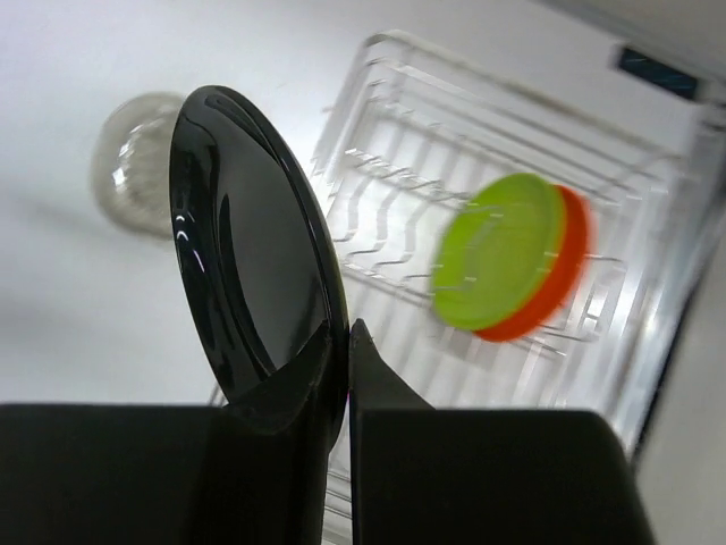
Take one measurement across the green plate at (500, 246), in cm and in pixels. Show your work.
Physical span ~ 14.5 cm
Opposite edges: (449, 324), (545, 180)
Span in the image = sqrt((545 - 449)**2 + (324 - 180)**2) = 173 px
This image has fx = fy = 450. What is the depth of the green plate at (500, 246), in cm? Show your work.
Depth = focal length * physical span / span in the image = 450 * 14.5 / 173 = 37.7 cm
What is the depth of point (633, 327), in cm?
48.2
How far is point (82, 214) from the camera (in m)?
0.45
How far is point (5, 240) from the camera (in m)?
0.45
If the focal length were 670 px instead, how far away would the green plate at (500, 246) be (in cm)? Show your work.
Depth = focal length * physical span / span in the image = 670 * 14.5 / 173 = 56.2 cm
